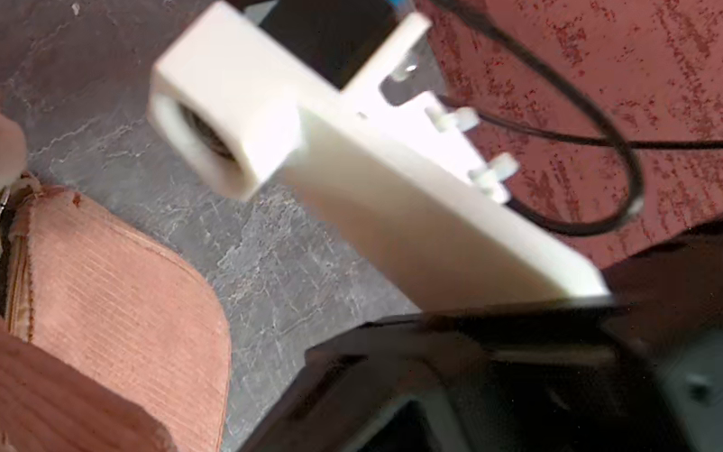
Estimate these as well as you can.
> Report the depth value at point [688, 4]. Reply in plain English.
In this image, the depth of point [688, 4] is roughly 66.8 centimeters.
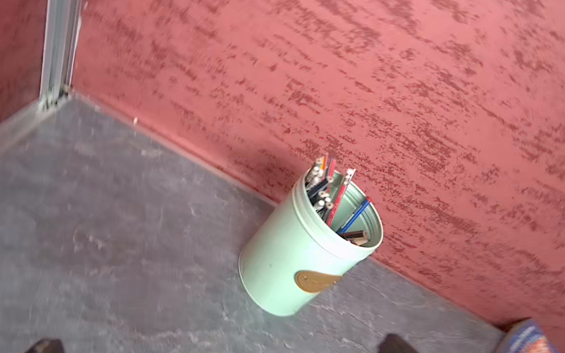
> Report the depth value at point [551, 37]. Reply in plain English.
In this image, the depth of point [551, 37] is roughly 42.4 centimeters.
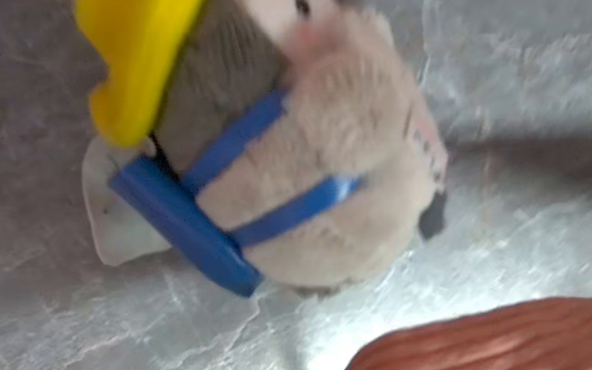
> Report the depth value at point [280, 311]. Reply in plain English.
In this image, the depth of point [280, 311] is roughly 14.6 centimeters.
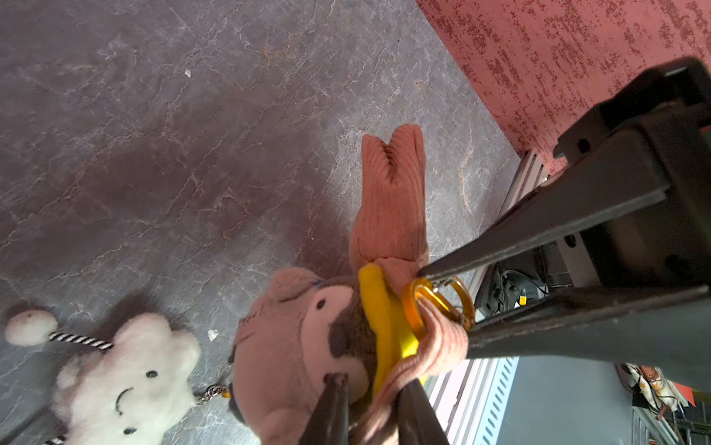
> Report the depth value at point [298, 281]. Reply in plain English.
In this image, the depth of point [298, 281] is roughly 12.3 centimeters.
